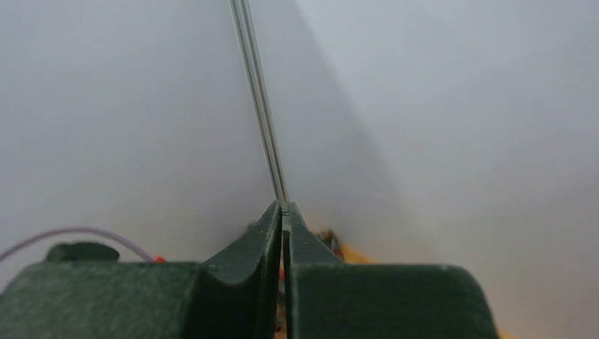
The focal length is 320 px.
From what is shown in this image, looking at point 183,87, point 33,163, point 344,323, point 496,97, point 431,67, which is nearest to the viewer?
point 344,323

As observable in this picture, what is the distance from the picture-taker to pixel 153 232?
75.6 centimetres

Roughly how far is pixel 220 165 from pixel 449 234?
0.558 metres

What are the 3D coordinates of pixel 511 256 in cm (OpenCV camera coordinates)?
(38.0, 15.6, 57.3)

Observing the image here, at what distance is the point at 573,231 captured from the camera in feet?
1.579

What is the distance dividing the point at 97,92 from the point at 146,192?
23.3 cm

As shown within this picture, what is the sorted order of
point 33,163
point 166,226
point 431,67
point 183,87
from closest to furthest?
point 431,67, point 33,163, point 183,87, point 166,226

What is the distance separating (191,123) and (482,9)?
59.9 centimetres

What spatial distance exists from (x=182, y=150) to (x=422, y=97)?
530mm

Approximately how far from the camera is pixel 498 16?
16.59 inches

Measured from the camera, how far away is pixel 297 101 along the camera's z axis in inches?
30.97

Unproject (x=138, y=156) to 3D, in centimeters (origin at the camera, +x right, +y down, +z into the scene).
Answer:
(-34.5, -2.9, 68.2)

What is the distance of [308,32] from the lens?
2.168 feet

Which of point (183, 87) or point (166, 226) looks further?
point (166, 226)

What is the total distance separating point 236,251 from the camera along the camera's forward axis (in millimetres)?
86

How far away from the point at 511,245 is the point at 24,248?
886mm

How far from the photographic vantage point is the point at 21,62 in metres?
0.510

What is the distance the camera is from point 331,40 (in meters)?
0.632

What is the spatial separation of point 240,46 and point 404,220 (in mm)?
563

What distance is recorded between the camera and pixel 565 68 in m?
0.399

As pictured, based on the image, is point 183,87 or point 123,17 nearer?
point 123,17

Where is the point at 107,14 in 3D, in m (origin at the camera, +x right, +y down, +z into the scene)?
(-0.348, -0.281, 0.570)

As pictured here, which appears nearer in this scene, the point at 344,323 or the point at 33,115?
the point at 344,323
